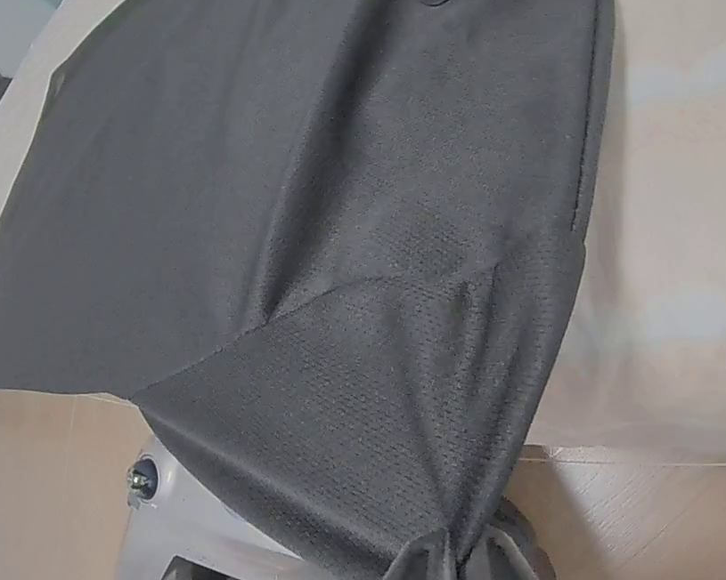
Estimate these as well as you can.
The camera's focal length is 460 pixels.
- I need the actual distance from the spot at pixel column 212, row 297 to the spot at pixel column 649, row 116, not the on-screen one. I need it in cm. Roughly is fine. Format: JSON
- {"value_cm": 18}
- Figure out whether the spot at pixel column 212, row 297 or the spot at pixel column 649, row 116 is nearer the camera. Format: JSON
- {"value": "spot at pixel column 649, row 116"}
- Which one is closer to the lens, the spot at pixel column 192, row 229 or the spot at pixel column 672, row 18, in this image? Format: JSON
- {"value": "spot at pixel column 672, row 18"}
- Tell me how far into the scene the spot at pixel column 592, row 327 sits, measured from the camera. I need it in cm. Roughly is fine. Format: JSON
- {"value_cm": 12}
